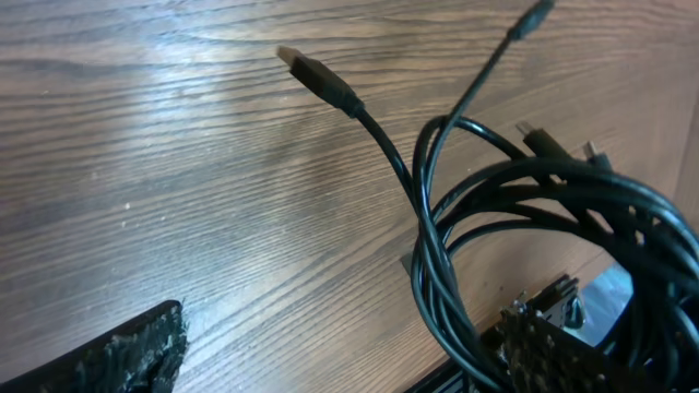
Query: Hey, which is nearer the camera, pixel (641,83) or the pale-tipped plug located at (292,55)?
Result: pale-tipped plug located at (292,55)
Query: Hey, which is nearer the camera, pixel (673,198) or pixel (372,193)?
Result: pixel (372,193)
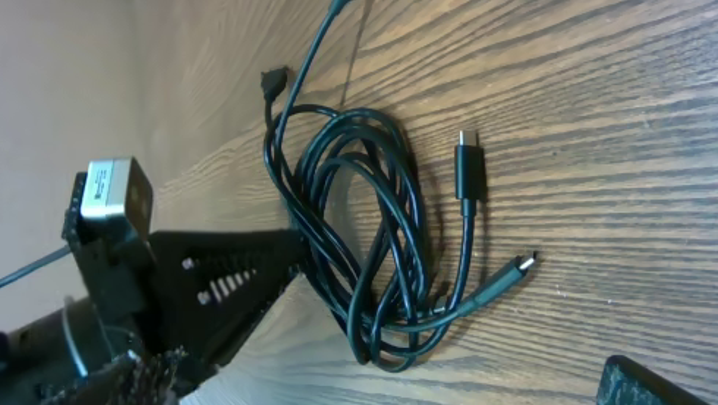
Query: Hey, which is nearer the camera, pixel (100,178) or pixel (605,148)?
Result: pixel (605,148)
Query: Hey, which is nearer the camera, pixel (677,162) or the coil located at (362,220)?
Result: pixel (677,162)
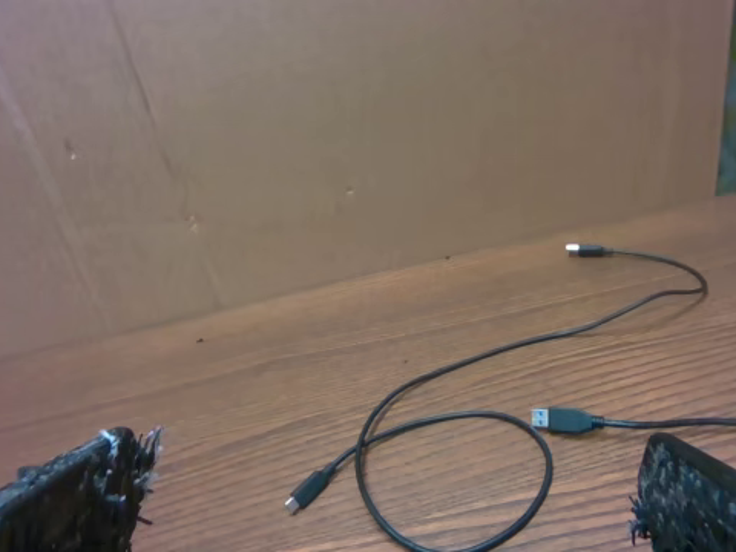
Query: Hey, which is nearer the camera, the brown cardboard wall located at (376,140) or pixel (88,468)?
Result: pixel (88,468)
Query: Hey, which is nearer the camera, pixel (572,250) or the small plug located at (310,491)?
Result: small plug located at (310,491)
